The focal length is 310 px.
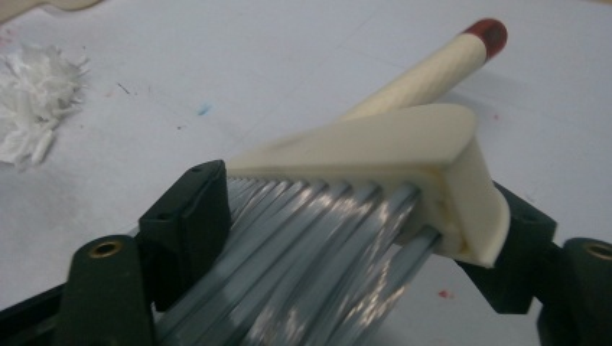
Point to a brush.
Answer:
(376, 154)

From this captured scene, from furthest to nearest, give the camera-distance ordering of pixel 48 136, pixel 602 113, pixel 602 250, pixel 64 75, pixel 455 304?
pixel 64 75 > pixel 48 136 > pixel 602 113 > pixel 455 304 > pixel 602 250

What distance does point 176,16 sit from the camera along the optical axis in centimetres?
32.8

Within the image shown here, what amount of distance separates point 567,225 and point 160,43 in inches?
13.55

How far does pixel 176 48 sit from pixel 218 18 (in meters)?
0.056

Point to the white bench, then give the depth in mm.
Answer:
(217,65), 270 mm

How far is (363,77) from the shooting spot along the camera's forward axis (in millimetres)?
242

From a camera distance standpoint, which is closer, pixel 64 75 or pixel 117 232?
pixel 117 232

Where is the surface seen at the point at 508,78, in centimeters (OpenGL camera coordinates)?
(14.7, 6.8, -22.5)

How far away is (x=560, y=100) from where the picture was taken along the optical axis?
208 mm

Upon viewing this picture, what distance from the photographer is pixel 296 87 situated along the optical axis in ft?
0.799

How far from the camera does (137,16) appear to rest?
33.7cm

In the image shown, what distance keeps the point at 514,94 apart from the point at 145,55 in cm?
31.0

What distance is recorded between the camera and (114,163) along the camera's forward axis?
220mm

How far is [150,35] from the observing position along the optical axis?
0.312 meters

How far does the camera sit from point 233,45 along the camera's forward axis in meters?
0.286

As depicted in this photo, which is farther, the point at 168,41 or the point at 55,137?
the point at 168,41

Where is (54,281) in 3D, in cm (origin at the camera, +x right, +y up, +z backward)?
(-14.1, -6.1, -17.5)

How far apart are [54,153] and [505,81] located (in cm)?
33.5
